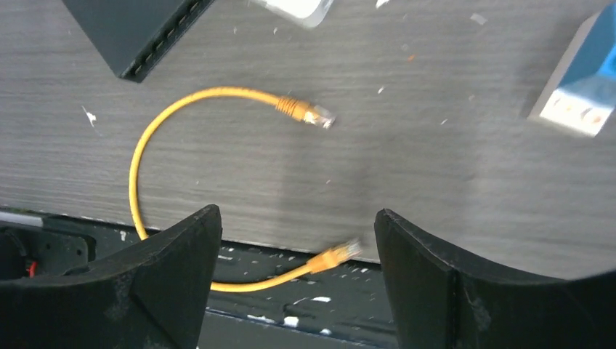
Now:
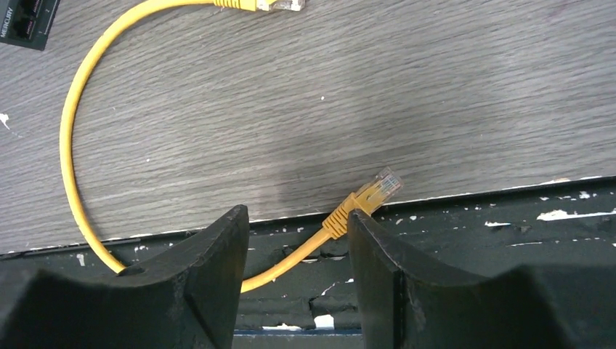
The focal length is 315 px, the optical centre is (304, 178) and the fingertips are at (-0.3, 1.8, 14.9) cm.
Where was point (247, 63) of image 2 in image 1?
[285, 143]
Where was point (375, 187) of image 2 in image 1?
[344, 248]
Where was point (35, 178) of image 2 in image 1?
[103, 167]
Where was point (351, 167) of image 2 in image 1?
[336, 229]
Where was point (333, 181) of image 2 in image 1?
[322, 234]
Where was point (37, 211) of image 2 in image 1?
[97, 191]
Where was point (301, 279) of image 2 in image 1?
[283, 290]
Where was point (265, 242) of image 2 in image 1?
[265, 260]
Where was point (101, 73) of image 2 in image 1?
[180, 114]
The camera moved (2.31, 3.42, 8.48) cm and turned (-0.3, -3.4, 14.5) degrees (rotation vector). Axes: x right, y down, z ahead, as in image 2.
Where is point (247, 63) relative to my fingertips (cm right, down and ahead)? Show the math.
Match in image 1: (285, 143)
Lens distortion: small
Without the rotation = (285, 143) rotated by (0.3, 3.4, -14.5) degrees = (295, 145)
Parallax in y = 145 - 63 = 82 px
Pixels from centre = 145 - 178 = -33 px
Depth = (focal length * move down - pixels from centre * move ahead) / parallax = (315 * 3.42 - (-33) * 8.48) / 82 = (1077.3 - (-279.84)) / 82 = 1357.14 / 82 = 16.6 cm
Right of the camera = (x - centre x) * depth / focal length = (247 - 304) * 16.6 / 315 = -3.0 cm
Down from the camera = (y - centre y) * depth / focal length = (63 - 178) * 16.6 / 315 = -6.1 cm
From the fingertips = (right, down, depth) - fingertips = (-3.0, -6.1, 16.6) - (-0.3, 1.8, 14.9) = (-2.7, -7.9, 1.7) cm
If I closed now, would that point be between the fingertips? no
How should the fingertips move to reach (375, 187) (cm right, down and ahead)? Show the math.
Match in image 1: (344, 248)
Lens distortion: small
Without the rotation = (344, 248) rotated by (0.3, 3.4, -14.5) degrees = (379, 232)
Parallax in y = 232 - 187 = 45 px
Pixels from centre = 232 - 178 = 54 px
Depth = (focal length * move down - pixels from centre * move ahead) / parallax = (315 * 3.42 - 54 * 8.48) / 45 = (1077.3 - 457.92) / 45 = 619.38 / 45 = 13.8 cm
Right of the camera = (x - centre x) * depth / focal length = (375 - 304) * 13.8 / 315 = 3.1 cm
Down from the camera = (y - centre y) * depth / focal length = (187 - 178) * 13.8 / 315 = 0.4 cm
From the fingertips = (right, down, depth) - fingertips = (3.1, 0.4, 13.8) - (-0.3, 1.8, 14.9) = (3.4, -1.4, -1.1) cm
If I closed now, would that point be between the fingertips? maybe
